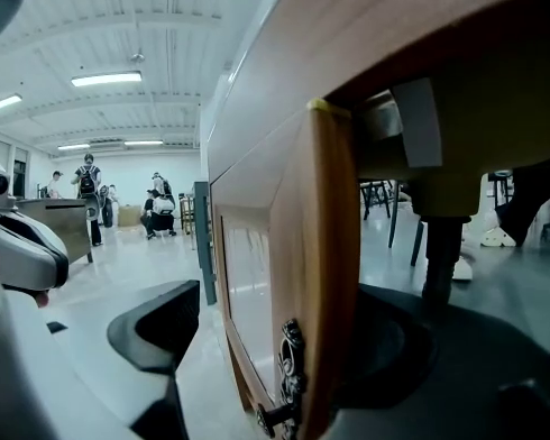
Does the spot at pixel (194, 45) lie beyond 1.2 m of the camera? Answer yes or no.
Yes.
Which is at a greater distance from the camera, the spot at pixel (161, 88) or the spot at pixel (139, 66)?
The spot at pixel (161, 88).
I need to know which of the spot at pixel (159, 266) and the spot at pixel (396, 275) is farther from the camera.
The spot at pixel (159, 266).
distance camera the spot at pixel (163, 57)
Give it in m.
~1.51 m.
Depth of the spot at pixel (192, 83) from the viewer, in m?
~2.29 m.
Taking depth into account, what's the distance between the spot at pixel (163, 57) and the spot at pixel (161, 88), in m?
~0.82 m.
